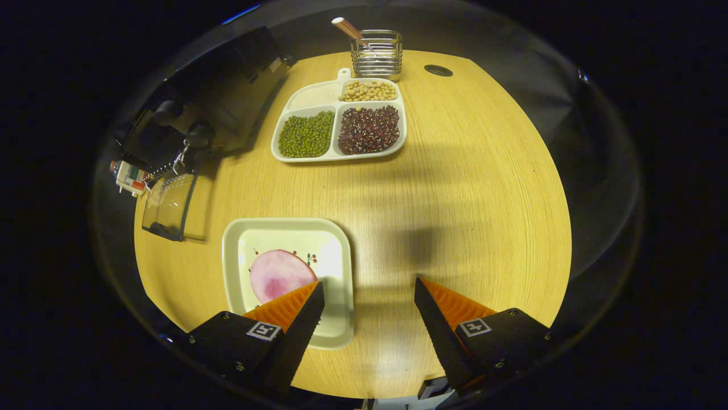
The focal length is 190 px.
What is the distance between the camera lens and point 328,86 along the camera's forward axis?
0.206 meters

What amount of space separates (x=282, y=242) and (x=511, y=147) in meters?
0.313

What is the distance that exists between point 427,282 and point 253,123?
1.008ft

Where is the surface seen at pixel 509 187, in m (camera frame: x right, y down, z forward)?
(0.168, -0.029, 0.162)

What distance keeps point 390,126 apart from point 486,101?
193 millimetres

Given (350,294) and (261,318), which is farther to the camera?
(350,294)

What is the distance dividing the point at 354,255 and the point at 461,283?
11.1cm

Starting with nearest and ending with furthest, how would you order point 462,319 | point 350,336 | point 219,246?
point 462,319 < point 350,336 < point 219,246

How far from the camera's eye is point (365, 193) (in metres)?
0.178

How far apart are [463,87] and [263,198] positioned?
14.13 inches

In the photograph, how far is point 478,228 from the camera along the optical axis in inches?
6.18

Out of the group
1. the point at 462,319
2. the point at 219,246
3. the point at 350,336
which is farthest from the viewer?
the point at 219,246

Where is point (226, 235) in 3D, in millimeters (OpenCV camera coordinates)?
(-164, 35, 167)

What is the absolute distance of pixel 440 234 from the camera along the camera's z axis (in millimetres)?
161

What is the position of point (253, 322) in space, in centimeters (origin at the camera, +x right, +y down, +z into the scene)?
(-6.0, 6.9, 6.5)

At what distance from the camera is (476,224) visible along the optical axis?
158 millimetres

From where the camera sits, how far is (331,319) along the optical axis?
0.151 meters

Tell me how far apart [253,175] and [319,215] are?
116mm

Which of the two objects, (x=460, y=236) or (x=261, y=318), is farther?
(x=460, y=236)

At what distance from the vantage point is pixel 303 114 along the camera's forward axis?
0.199 m

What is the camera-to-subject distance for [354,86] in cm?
19.9

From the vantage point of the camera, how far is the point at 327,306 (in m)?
0.154

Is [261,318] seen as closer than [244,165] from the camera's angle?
Yes
